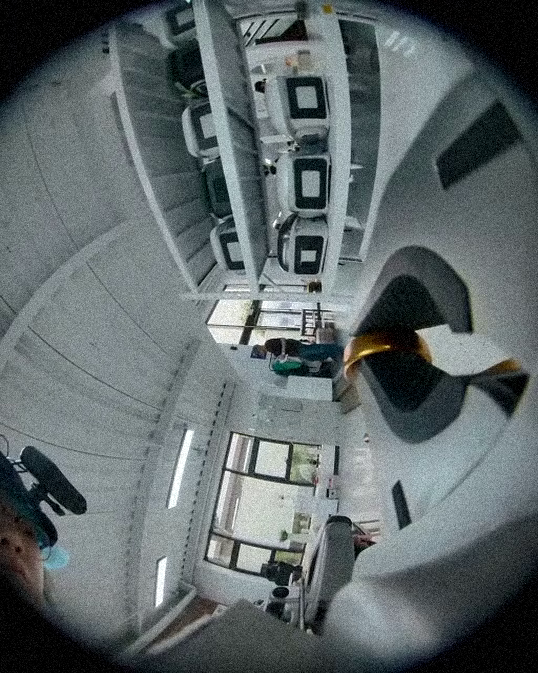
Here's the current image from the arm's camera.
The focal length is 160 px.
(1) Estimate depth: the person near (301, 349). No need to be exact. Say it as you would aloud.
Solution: Two hundred seventy-four centimetres
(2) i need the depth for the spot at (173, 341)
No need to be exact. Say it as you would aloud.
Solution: Two hundred eight centimetres
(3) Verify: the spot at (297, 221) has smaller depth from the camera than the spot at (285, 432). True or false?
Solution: True
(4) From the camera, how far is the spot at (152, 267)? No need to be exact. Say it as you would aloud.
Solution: One hundred fifty-two centimetres
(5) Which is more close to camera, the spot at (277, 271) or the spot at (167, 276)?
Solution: The spot at (167, 276)
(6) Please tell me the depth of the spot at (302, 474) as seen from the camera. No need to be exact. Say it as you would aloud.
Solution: Two hundred sixty-six centimetres
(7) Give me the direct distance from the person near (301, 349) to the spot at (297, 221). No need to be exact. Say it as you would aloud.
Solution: Two hundred twenty-six centimetres
